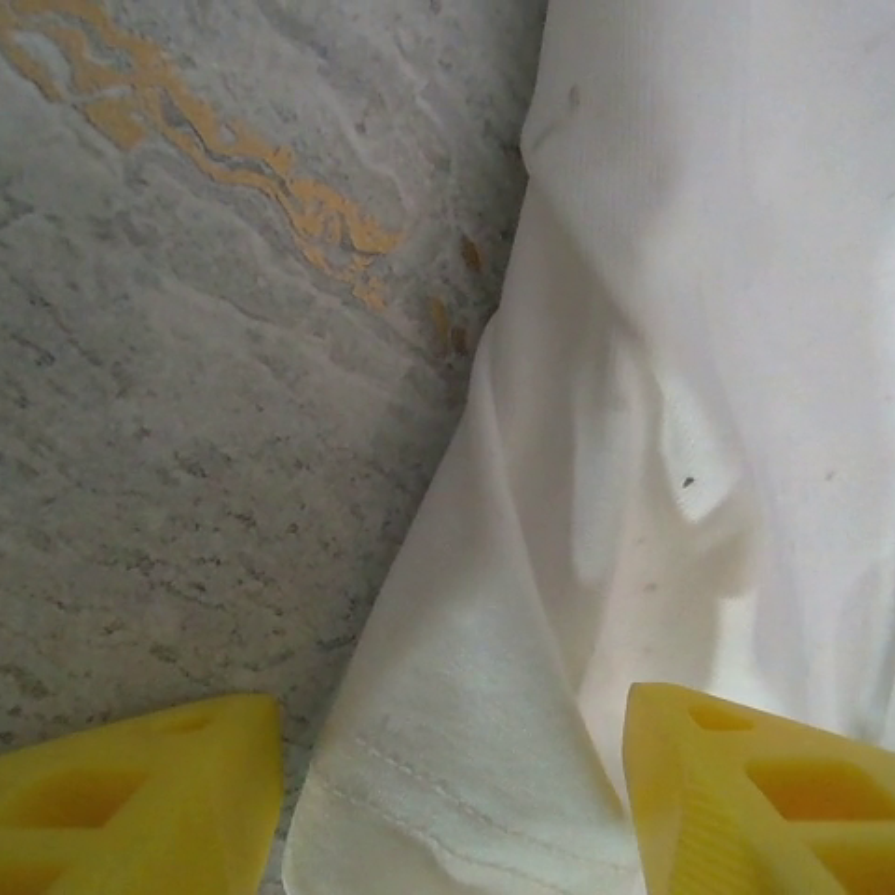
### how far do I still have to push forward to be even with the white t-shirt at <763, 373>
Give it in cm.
approx. 4.6 centimeters

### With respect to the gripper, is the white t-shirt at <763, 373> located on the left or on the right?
right

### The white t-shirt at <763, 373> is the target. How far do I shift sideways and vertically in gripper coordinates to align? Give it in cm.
5.2 centimeters right, 3.1 centimeters up

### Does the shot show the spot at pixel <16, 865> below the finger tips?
yes

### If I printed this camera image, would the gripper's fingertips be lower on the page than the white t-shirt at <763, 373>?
yes

